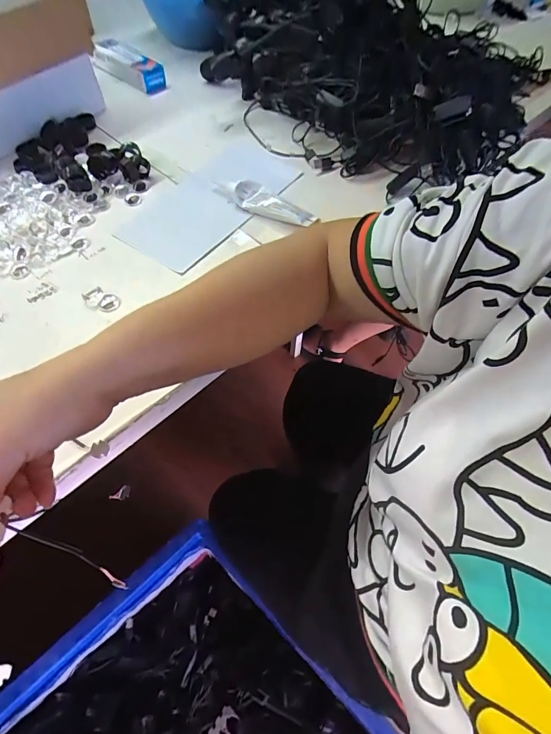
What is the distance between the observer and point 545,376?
0.657 feet

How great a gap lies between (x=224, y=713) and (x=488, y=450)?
0.597 m

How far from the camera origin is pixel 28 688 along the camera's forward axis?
0.477 metres

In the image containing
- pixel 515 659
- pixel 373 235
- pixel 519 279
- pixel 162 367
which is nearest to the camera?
pixel 515 659

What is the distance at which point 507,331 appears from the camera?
0.783 feet

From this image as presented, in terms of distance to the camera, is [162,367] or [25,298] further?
[25,298]

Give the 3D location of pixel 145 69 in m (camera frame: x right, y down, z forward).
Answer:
(-0.214, -0.488, 0.648)

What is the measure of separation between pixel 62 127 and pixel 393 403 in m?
0.581

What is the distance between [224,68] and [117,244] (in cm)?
34.8

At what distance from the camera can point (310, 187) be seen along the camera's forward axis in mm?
529

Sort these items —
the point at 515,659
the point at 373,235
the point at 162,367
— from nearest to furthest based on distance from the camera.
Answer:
the point at 515,659
the point at 162,367
the point at 373,235

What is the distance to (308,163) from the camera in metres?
0.530

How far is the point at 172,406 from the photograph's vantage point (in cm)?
36.3

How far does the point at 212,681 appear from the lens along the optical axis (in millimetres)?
555

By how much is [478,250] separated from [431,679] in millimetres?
238

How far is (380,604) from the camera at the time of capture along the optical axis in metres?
0.314

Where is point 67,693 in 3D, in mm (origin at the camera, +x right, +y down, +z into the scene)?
(-317, 497, 557)

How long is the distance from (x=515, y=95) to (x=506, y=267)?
0.598 metres

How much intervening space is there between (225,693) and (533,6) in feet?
4.436

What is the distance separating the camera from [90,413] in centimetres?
23.4

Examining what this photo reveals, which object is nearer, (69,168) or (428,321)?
(428,321)

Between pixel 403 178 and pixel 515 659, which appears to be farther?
pixel 403 178

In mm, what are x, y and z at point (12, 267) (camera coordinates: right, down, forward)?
(-292, -110, 424)
